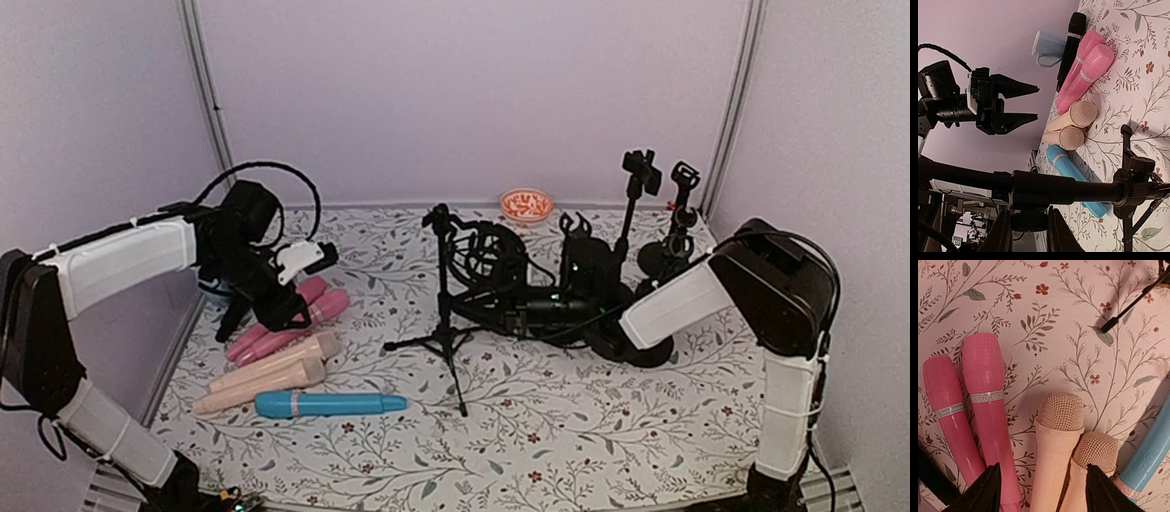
gripper move toward the black microphone seen at (1073, 43) - Right by 12.4 cm, up by 10.0 cm, forward by 42.0 cm
